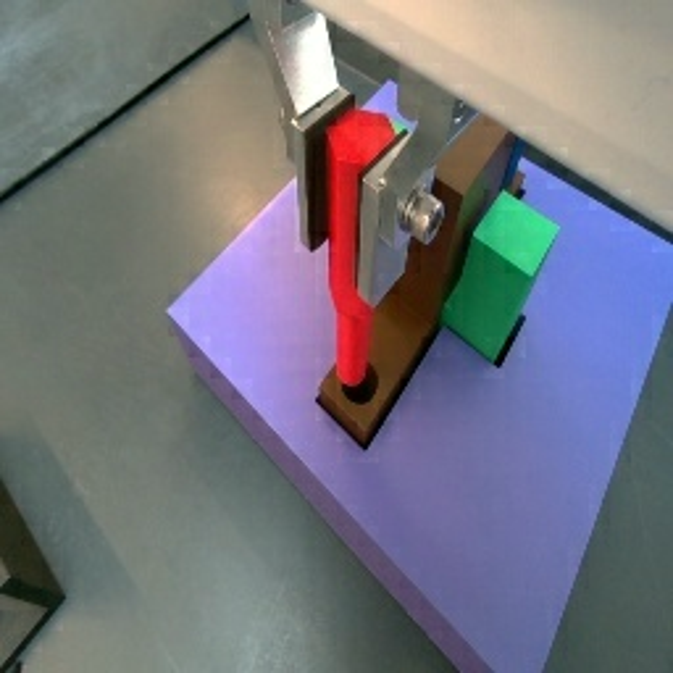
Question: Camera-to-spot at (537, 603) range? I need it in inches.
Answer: 6.9 in.

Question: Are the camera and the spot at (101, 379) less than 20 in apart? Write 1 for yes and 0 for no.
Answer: 1

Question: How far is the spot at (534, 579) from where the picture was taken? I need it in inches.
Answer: 7.0 in.

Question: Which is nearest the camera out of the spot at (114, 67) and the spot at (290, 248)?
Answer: The spot at (290, 248).

